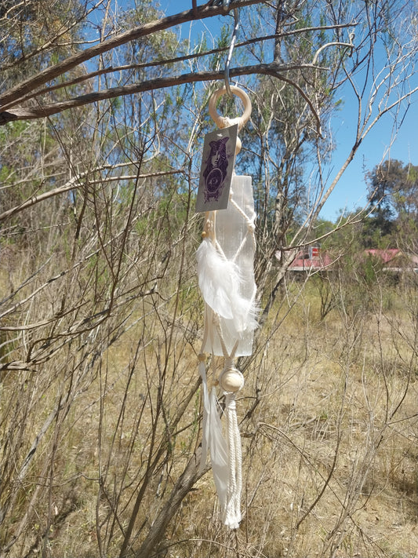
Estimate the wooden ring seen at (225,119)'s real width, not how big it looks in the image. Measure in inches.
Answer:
1.9 inches wide.
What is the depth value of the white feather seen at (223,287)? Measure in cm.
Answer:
It's 69.4 centimetres away.
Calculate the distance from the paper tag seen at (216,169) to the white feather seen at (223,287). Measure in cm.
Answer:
Roughly 12.8 centimetres in a straight line.
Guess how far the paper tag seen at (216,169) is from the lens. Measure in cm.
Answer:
It's roughly 69.6 centimetres from the lens.
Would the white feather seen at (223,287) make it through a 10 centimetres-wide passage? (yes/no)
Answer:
Yes.
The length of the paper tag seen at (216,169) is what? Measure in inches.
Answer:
around 3.6 inches
